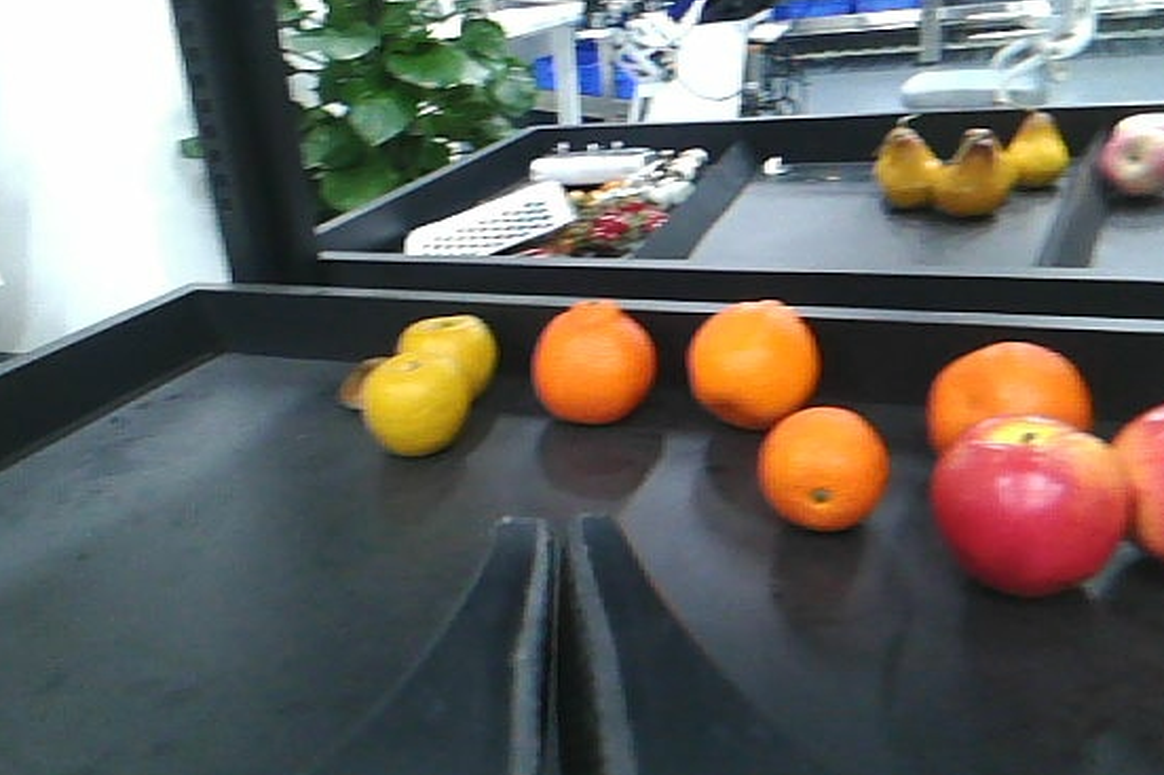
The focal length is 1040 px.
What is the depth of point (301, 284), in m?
1.122
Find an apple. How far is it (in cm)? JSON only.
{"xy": [1029, 495], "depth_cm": 53.7}
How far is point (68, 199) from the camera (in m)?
2.558
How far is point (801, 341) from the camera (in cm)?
76.9
